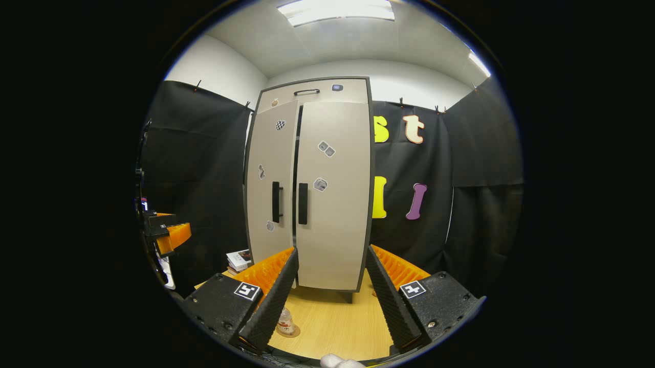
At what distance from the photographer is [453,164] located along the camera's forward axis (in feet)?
3.585

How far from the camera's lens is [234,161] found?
113.4cm

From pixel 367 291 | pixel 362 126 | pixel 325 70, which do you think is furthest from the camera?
pixel 325 70

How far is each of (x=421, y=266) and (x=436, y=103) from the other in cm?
175.0

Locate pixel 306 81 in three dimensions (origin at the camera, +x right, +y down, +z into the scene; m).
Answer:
(-0.099, -0.549, 0.569)

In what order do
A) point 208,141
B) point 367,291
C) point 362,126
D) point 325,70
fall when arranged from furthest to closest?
point 325,70
point 208,141
point 367,291
point 362,126

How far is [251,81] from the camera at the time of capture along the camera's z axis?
1334mm

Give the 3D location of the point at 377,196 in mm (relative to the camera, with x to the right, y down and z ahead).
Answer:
(327, 61, 1033)

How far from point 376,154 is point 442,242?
42.20 inches

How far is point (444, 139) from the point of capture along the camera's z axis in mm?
1088

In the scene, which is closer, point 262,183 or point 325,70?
point 262,183

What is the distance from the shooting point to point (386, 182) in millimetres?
1040

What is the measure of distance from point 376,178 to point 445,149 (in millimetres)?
767

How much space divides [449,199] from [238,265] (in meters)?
1.600

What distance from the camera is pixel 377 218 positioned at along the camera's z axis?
1056 millimetres

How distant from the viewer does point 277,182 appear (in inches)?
21.50

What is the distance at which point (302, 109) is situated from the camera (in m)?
0.543

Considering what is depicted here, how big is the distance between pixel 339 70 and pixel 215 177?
175.3 centimetres

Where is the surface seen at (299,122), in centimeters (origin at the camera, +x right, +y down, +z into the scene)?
(-11.0, -27.6, 54.6)

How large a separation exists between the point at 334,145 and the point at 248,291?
50.3 centimetres

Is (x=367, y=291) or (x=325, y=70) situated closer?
(x=367, y=291)

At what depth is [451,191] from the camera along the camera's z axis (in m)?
1.097

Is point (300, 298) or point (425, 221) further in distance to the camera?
point (425, 221)
